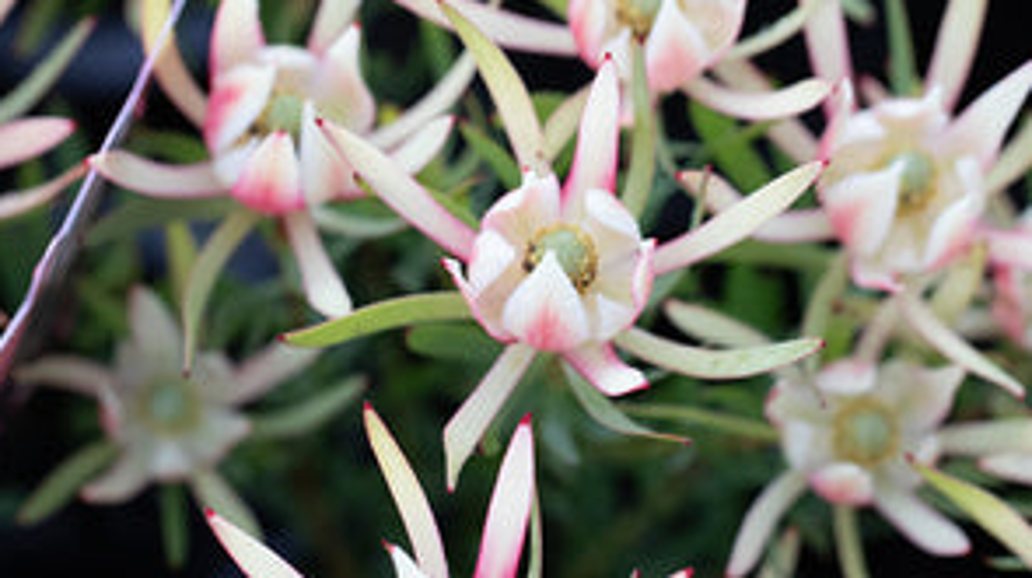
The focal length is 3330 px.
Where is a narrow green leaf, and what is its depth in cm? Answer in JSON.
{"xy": [383, 320], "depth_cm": 57.0}
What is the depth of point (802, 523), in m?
0.647
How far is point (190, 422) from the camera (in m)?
0.663
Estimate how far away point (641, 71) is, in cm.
58.1
